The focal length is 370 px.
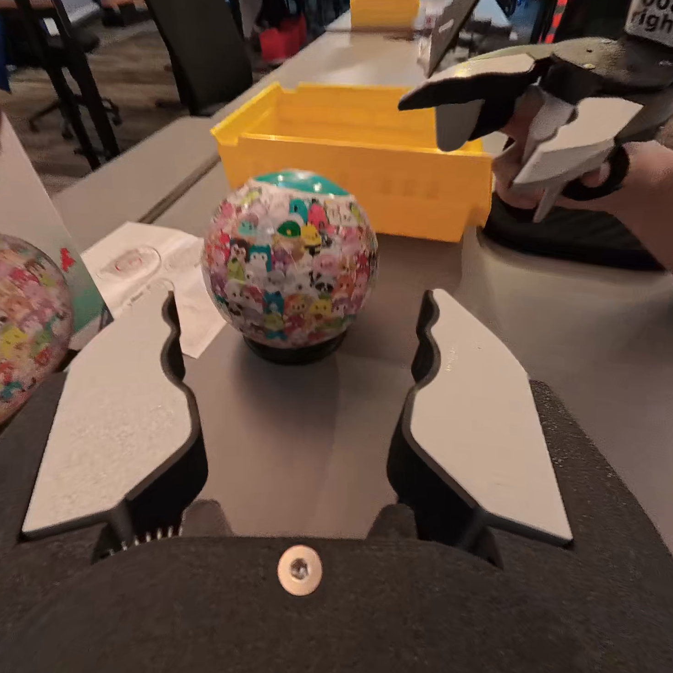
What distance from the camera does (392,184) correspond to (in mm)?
368

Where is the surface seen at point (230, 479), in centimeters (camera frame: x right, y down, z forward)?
(-6.8, 8.7, 23.3)

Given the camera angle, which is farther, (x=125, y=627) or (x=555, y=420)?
(x=555, y=420)

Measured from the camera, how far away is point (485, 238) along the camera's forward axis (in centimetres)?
42.2

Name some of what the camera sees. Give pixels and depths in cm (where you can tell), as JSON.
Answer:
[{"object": "paper sheet", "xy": [149, 266], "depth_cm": 36.5}, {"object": "black ring stand", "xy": [295, 348]}, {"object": "puzzle ball", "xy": [290, 260], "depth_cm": 21.0}, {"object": "yellow bin", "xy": [350, 157], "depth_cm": 35.3}]

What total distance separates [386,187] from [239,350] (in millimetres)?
222

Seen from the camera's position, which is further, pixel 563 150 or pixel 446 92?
pixel 446 92

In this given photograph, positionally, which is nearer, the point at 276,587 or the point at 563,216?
the point at 276,587

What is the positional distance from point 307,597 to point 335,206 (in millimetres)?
208

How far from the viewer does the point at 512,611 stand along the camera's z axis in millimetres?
51

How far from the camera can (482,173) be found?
34.0 centimetres

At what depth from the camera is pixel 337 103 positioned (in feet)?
1.645

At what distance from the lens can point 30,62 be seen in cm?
216.1

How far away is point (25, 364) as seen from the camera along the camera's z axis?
224 millimetres

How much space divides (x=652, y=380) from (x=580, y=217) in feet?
0.669

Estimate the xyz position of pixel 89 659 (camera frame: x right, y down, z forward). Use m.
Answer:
(-0.028, 0.036, 0.042)

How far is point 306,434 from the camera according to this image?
25.6 centimetres
